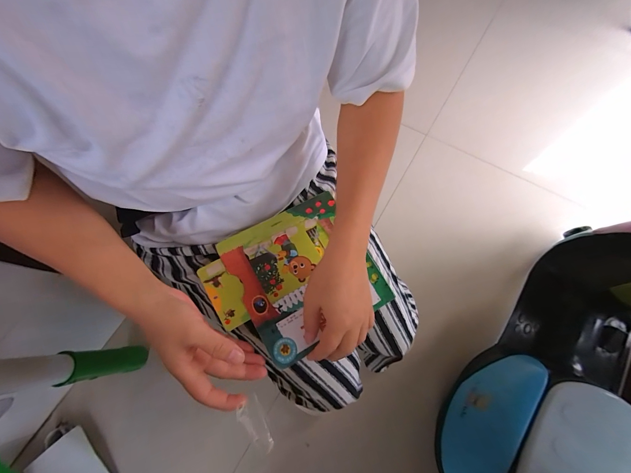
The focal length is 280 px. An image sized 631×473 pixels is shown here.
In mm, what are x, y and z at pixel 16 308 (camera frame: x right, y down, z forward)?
(-597, 143, 556)

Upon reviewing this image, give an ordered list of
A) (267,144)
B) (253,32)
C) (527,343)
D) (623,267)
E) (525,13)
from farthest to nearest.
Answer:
(525,13)
(527,343)
(623,267)
(267,144)
(253,32)

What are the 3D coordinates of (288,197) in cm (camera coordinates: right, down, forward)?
(-4.1, -5.8, 41.7)

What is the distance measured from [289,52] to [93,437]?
1.054 metres

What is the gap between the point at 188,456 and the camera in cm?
77.1

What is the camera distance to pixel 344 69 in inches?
11.18

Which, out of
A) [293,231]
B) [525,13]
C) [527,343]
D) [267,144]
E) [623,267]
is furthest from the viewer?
[525,13]

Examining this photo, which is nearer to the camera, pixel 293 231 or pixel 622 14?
pixel 293 231

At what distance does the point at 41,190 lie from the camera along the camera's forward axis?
286 millimetres

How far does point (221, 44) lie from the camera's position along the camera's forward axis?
7.49 inches

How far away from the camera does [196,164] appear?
26.7 centimetres

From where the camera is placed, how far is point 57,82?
0.159 m

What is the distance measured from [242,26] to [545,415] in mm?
726

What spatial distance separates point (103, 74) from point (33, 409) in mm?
987

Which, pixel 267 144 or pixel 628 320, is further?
pixel 628 320

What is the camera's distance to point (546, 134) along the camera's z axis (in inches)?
57.27

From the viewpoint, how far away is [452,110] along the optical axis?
156.4cm

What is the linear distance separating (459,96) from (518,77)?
27.5 centimetres

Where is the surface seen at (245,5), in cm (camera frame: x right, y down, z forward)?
(-4.6, -14.9, 18.0)

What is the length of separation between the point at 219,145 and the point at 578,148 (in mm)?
1723

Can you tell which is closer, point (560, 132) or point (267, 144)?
point (267, 144)

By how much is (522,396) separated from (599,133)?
136.5cm

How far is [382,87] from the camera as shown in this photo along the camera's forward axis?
30.1cm
